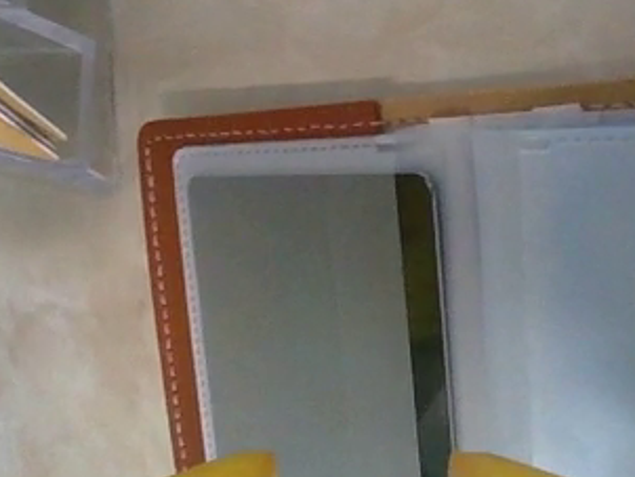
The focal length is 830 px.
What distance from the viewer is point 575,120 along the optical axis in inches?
4.24

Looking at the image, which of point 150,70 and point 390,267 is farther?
point 150,70

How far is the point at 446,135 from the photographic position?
12.0cm

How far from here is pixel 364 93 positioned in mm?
134

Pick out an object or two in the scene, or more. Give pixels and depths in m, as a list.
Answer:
- sleeved credit card [297, 364]: 0.144 m
- open card holder [167, 299]: 0.169 m

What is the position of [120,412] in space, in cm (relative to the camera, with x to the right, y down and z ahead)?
(-4.6, 4.1, 20.2)

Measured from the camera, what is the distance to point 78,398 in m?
0.215

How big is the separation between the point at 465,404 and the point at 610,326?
1.04 inches

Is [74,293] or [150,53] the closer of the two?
[150,53]

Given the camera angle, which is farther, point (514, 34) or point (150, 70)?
point (150, 70)

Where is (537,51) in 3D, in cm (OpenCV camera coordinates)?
(3.1, -2.6, 11.2)

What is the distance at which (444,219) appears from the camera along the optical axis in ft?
0.388

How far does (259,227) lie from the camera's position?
5.75 inches

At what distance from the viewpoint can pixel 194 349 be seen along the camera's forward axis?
0.166m

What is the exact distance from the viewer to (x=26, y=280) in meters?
0.223

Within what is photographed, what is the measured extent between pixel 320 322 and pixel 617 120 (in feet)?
0.194

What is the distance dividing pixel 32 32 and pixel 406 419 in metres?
0.110
